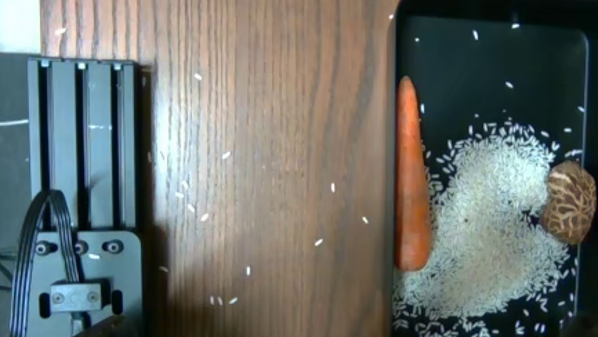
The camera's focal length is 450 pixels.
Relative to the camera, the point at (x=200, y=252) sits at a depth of 31.7cm.
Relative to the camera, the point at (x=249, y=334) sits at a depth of 32.4cm.
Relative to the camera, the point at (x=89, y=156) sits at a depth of 28.8cm.
